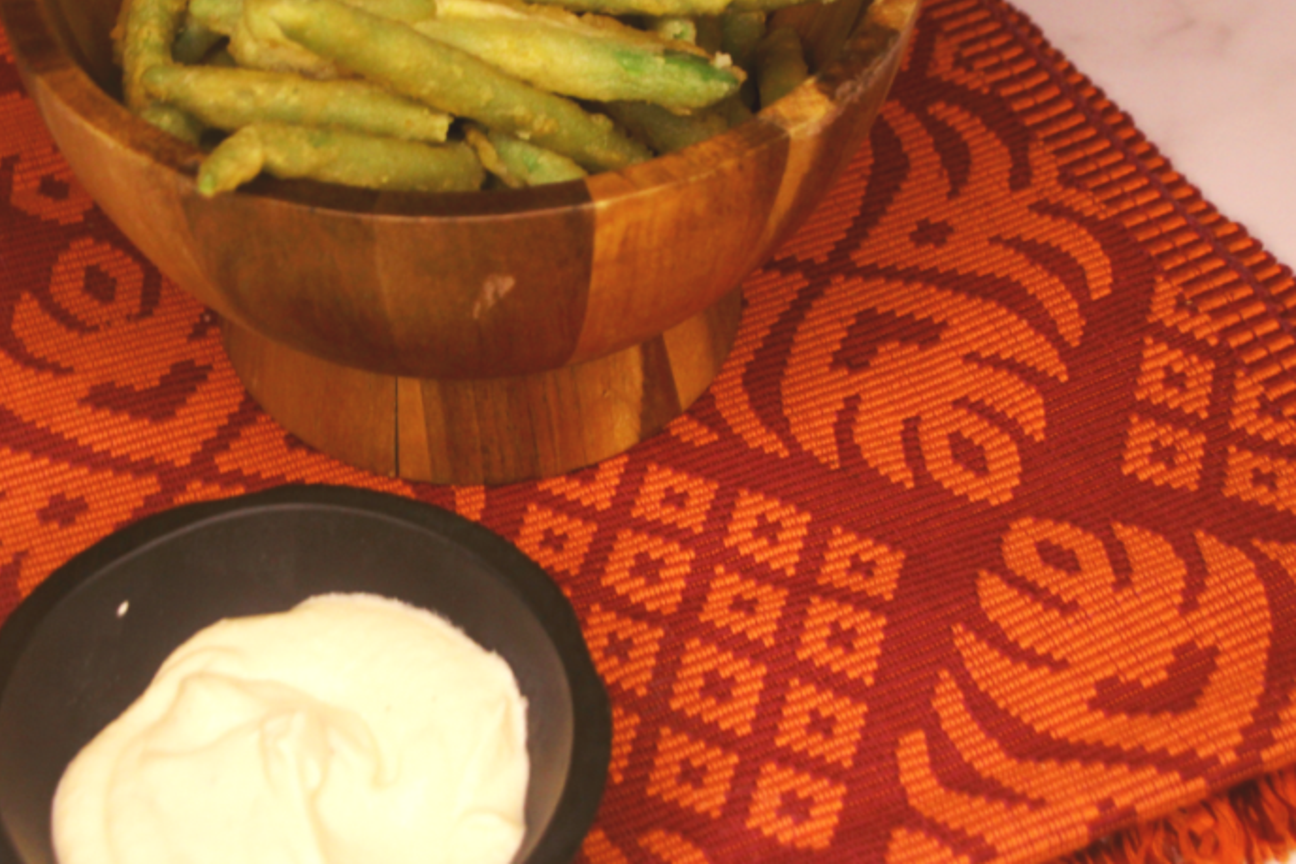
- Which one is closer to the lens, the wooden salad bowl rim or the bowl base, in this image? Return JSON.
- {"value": "wooden salad bowl rim"}
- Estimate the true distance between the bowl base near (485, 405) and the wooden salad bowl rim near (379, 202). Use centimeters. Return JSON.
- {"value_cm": 8.4}
